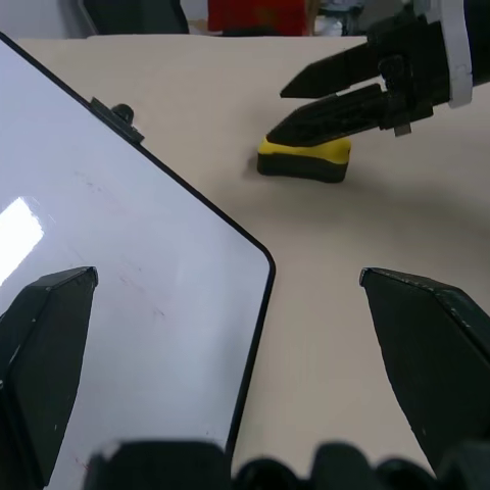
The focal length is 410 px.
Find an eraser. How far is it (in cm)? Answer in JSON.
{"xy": [303, 157], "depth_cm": 30.8}
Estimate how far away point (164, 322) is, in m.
0.19
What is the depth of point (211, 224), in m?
0.24
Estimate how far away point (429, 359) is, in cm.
7.5
